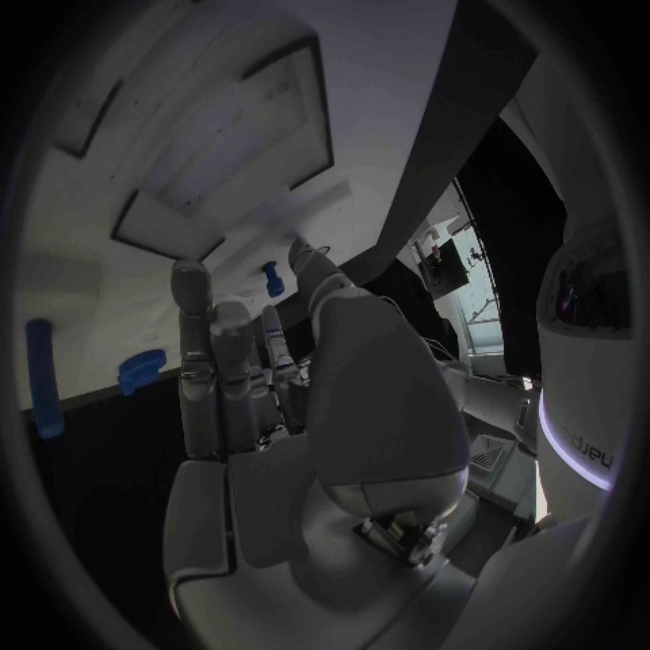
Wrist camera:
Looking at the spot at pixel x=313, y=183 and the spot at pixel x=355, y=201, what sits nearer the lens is the spot at pixel x=313, y=183.
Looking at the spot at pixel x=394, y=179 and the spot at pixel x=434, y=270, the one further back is the spot at pixel x=434, y=270.
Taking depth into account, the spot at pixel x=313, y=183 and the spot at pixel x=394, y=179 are 0.075 m apart.
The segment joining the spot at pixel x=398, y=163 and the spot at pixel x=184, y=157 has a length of 0.125 m.
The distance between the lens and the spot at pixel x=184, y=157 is 0.031 m.
